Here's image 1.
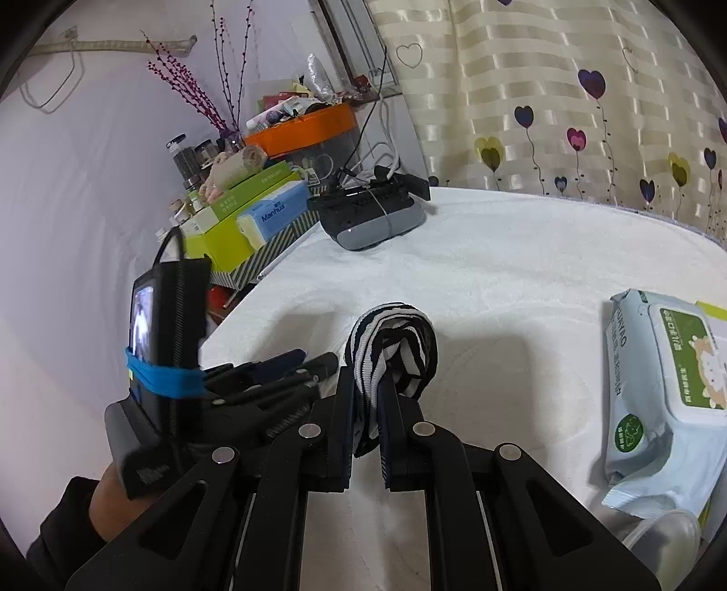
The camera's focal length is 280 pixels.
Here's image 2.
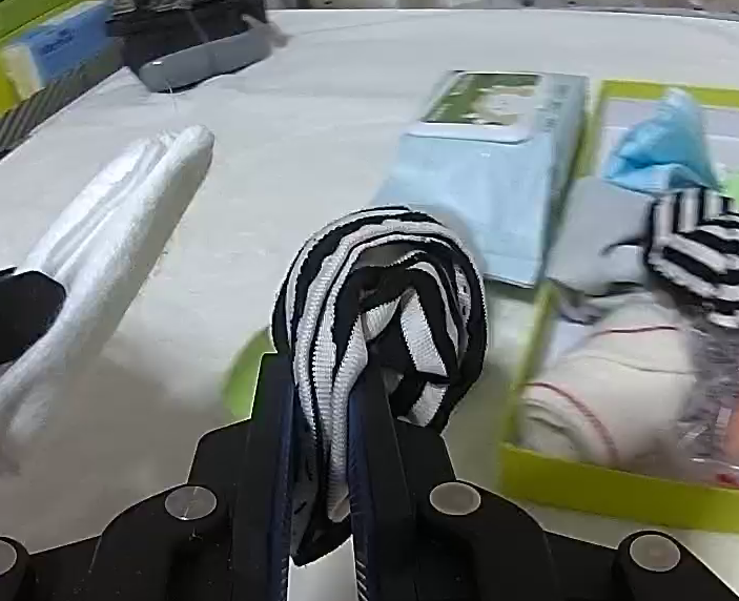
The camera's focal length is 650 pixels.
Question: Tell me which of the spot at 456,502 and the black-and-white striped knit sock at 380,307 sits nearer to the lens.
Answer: The spot at 456,502.

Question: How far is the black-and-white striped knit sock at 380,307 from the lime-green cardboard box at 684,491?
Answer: 13.3 cm.

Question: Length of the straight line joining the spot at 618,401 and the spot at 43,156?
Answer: 53.9 cm.

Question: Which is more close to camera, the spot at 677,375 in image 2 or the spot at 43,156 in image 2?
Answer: The spot at 677,375 in image 2.

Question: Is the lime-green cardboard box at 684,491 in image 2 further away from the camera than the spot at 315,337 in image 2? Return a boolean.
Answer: True

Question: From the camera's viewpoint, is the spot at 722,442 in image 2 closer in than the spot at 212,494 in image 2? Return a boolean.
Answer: False

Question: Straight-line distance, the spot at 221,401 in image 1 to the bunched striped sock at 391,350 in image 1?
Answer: 9.6 cm.

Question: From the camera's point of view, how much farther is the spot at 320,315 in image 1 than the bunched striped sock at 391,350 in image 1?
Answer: 18.4 cm.

